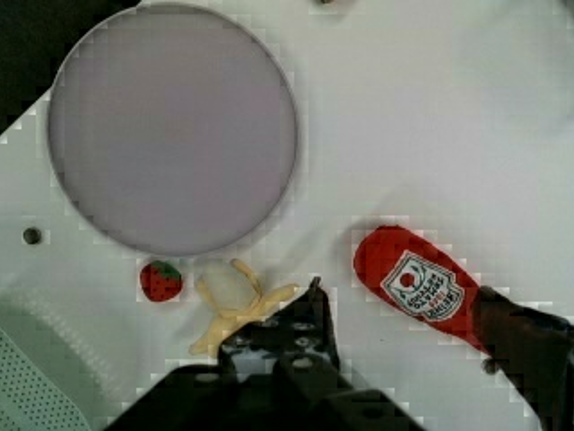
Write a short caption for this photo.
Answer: A robot gripper reaches over a white table holding toy food and a round grey plate.
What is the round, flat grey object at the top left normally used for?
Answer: Serving food
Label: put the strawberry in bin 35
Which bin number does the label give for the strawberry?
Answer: Bin 35
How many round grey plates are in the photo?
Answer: One
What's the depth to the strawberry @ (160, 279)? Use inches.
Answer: 21.9 inches
